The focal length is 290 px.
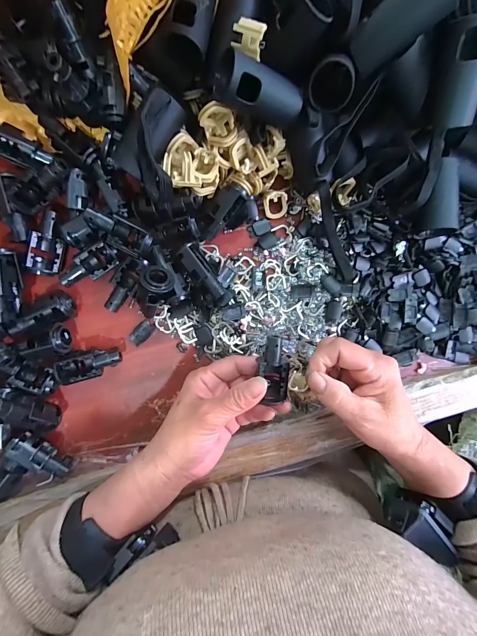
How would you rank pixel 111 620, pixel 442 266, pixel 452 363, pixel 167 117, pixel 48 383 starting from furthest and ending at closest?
1. pixel 452 363
2. pixel 442 266
3. pixel 48 383
4. pixel 167 117
5. pixel 111 620

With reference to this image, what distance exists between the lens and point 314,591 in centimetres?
15.7

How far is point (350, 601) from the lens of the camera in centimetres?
15.3

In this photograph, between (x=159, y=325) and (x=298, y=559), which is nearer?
(x=298, y=559)

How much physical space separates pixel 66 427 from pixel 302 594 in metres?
0.232

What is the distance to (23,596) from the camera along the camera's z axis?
0.631ft

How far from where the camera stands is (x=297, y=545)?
0.588 feet

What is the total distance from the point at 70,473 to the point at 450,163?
0.442 m

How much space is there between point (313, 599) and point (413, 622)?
5.0 centimetres

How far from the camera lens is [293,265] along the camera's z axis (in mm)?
282

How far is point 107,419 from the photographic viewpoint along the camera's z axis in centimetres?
28.0

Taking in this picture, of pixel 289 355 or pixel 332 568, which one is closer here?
pixel 332 568

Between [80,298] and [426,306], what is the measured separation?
1.081ft

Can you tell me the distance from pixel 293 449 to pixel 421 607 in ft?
0.462

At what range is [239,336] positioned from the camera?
0.278m

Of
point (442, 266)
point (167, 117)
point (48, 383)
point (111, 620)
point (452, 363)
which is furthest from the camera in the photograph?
point (452, 363)

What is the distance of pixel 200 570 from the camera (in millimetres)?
170

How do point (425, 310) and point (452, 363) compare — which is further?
point (452, 363)

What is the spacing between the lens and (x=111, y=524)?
0.701 ft

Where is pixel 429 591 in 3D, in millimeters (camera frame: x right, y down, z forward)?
(107, 153, 164)

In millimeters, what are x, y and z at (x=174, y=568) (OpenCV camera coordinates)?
(-38, 148, 172)

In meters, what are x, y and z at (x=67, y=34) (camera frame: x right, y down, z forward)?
(-0.127, -0.211, 0.217)

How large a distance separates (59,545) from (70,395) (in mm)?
115
